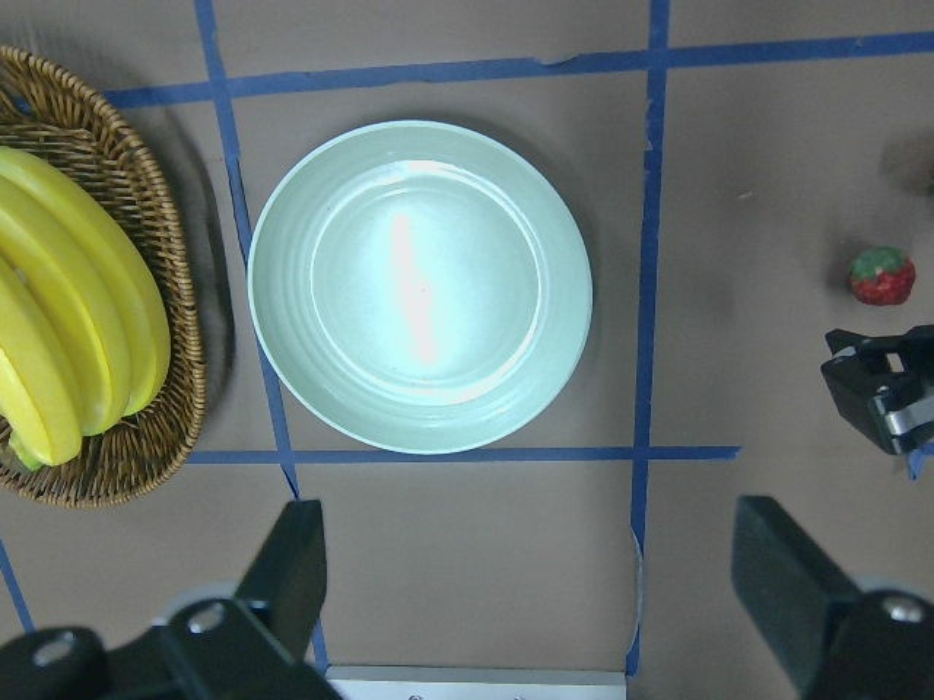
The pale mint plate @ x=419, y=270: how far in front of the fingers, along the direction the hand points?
about 9.9 in
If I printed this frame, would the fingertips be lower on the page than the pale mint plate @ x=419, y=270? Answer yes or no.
yes
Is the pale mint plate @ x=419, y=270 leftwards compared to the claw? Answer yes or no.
yes
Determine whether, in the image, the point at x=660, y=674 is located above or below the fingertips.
below
